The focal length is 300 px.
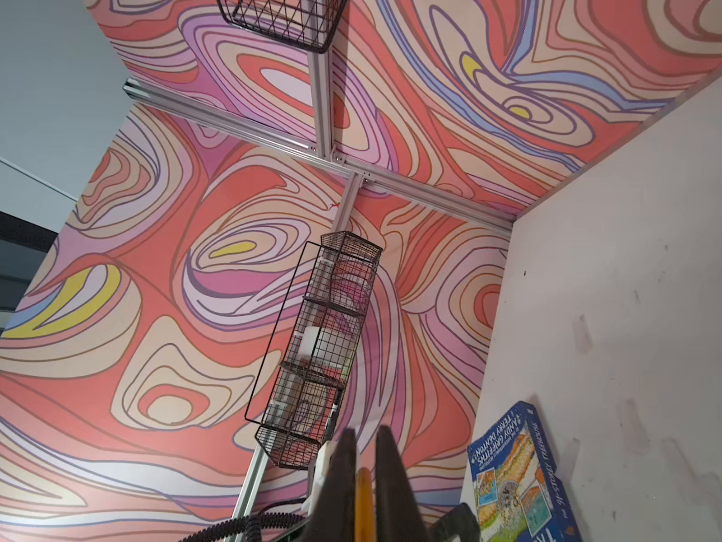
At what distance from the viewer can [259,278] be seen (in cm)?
67.6

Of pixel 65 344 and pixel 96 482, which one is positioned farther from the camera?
pixel 65 344

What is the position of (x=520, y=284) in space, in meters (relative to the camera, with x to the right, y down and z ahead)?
(0.304, 0.024, 0.565)

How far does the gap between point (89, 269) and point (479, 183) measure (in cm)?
84.8

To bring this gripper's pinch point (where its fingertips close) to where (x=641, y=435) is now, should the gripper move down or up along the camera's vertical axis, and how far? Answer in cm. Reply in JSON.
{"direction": "down", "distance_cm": 9.1}

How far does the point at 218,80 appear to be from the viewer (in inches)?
25.48

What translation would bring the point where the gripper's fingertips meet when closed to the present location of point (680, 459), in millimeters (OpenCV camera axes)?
(255, 91, 142)

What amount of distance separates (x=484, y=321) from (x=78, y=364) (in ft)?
2.775

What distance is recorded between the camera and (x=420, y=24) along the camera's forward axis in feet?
1.344

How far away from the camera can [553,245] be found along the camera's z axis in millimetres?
499

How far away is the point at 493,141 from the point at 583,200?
0.176 m

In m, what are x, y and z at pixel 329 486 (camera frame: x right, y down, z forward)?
(-0.007, 0.044, 0.067)

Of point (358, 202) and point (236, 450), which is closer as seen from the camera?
point (236, 450)

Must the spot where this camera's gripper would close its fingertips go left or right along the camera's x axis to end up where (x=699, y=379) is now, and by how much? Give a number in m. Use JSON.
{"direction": "right", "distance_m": 0.276}

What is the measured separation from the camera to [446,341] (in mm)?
678

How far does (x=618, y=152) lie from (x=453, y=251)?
0.357m

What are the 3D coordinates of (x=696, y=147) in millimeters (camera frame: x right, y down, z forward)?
(351, -120, 305)

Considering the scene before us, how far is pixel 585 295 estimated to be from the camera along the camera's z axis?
39.3 centimetres

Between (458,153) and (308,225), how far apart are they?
358 millimetres

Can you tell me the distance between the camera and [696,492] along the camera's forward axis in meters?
0.221

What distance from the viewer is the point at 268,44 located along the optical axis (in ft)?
1.717

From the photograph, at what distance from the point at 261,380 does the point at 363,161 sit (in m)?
0.511

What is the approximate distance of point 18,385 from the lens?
59.3 centimetres

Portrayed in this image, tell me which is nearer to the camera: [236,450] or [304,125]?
[236,450]

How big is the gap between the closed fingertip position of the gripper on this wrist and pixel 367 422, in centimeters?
59.2
